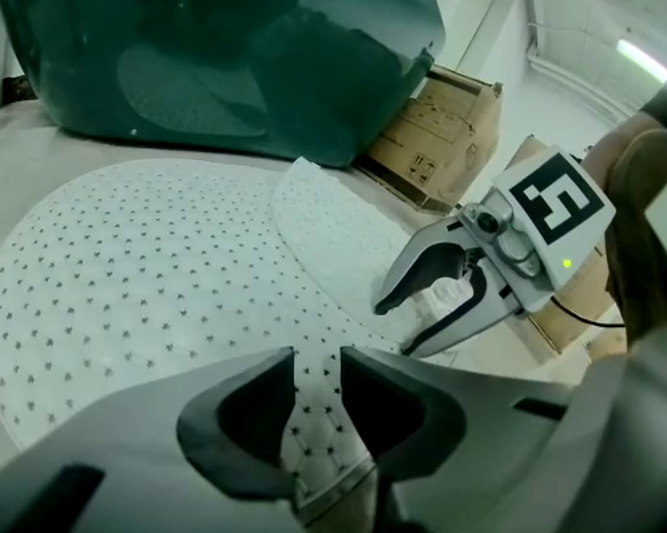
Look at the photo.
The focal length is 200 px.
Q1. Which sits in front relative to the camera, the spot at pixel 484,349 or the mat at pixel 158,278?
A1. The mat at pixel 158,278.

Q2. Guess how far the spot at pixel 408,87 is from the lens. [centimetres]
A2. Approximately 44.1 centimetres.

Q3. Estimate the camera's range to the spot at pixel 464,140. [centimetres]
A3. Approximately 56.2 centimetres.

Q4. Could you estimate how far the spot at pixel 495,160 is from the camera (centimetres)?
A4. Approximately 209.7 centimetres.

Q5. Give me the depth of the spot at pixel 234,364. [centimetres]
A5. Approximately 7.5 centimetres.

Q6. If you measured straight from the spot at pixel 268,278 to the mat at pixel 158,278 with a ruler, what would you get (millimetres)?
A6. Approximately 83 millimetres.

